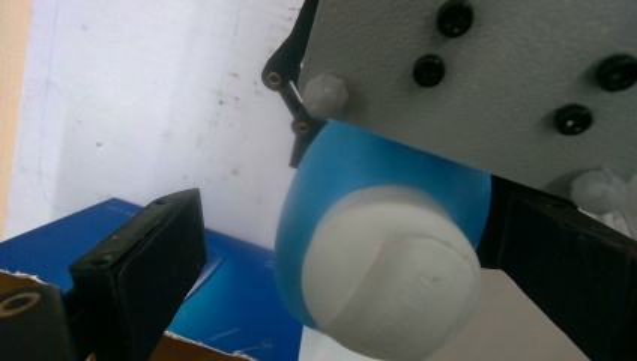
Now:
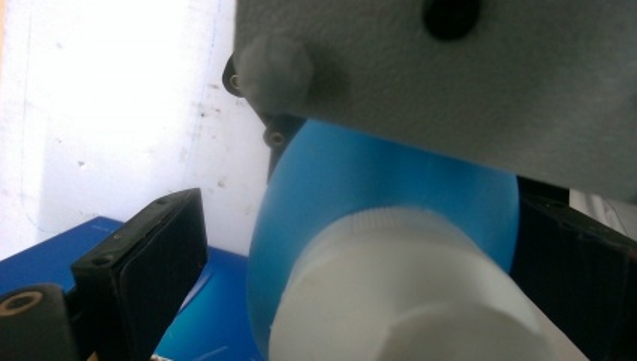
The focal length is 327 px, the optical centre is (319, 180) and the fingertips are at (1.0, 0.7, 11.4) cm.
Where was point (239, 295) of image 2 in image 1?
[250, 282]
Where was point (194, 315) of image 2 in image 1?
[206, 296]
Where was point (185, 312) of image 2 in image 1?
[195, 295]
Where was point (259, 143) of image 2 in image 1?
[277, 133]
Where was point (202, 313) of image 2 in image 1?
[214, 296]
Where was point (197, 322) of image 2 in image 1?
[210, 304]
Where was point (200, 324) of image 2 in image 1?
[213, 306]
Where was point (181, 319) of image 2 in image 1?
[192, 300]
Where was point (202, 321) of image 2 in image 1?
[214, 303]
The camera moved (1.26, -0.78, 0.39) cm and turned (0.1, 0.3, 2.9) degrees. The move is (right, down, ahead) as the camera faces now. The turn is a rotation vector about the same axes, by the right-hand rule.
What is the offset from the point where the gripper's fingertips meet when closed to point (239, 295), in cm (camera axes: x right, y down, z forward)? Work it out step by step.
Same point in image 1: (250, 282)
Lens distortion: small
Without the rotation = (250, 282) rotated by (-0.1, -0.3, -2.9) degrees = (253, 286)
Parallax in x = 253 − 239 = 14 px
Pixels from centre = 253 − 319 = -66 px
Depth = (focal length × move right − pixels from centre × move ahead) / parallax = (327 × 1.26 − (-66) × 0.39) / 14 = (412.02 − (-25.74)) / 14 = 437.76 / 14 = 31.3 cm
Right of the camera = (x − centre x) × depth / focal length = (239 − 319) × 31.3 / 327 = -7.7 cm
Down from the camera = (y − centre y) × depth / focal length = (295 − 180) × 31.3 / 327 = 11.0 cm
Offset = (right, down, depth) − fingertips = (-7.7, 11.0, 31.3) − (1.0, 0.7, 11.4) = (-8.7, 10.3, 19.9) cm
If I closed now, would that point be between the fingertips? no
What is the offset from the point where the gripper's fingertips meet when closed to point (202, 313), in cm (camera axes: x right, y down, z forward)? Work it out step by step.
Same point in image 1: (214, 296)
Lens distortion: small
Without the rotation = (214, 296) rotated by (-0.1, -0.3, -2.9) degrees = (218, 302)
Parallax in x = 218 − 202 = 16 px
Pixels from centre = 218 − 319 = -101 px
Depth = (focal length × move right − pixels from centre × move ahead) / parallax = (327 × 1.26 − (-101) × 0.39) / 16 = (412.02 − (-39.39)) / 16 = 451.41 / 16 = 28.2 cm
Right of the camera = (x − centre x) × depth / focal length = (202 − 319) × 28.2 / 327 = -10.1 cm
Down from the camera = (y − centre y) × depth / focal length = (313 − 180) × 28.2 / 327 = 11.5 cm
Offset = (right, down, depth) − fingertips = (-10.1, 11.5, 28.2) − (1.0, 0.7, 11.4) = (-11.1, 10.8, 16.8) cm
If I closed now, would that point be between the fingertips? no
